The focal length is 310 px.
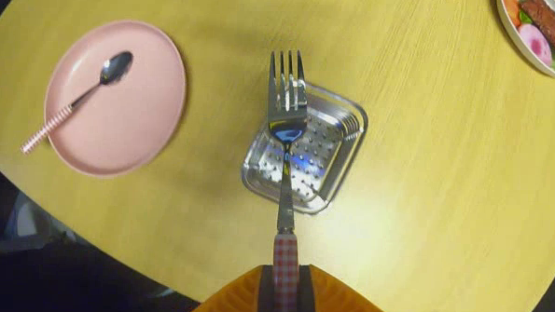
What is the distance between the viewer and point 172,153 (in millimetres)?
328

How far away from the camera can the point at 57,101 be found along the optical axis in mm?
325

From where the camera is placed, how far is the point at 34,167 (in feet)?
1.102

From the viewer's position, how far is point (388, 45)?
32.9 cm

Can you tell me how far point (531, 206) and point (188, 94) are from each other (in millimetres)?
472

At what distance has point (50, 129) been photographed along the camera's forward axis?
0.302m

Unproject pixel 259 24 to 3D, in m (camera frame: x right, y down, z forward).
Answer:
(-0.023, -0.183, 0.339)

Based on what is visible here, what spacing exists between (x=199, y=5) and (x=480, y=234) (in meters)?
0.489

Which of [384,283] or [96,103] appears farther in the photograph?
[96,103]

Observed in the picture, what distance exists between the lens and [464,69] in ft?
1.055

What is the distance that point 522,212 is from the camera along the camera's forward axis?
30.2 cm

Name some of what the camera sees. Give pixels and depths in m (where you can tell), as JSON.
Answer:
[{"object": "plate", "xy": [142, 128], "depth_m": 0.328}, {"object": "wire cutlery holder", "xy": [327, 162]}, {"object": "bench", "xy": [431, 128], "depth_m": 0.317}, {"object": "fork", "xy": [285, 109]}]

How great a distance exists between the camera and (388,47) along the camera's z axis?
329mm

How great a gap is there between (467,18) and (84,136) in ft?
1.785

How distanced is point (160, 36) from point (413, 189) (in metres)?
0.355

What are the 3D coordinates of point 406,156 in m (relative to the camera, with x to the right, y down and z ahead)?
(0.141, 0.000, 0.315)
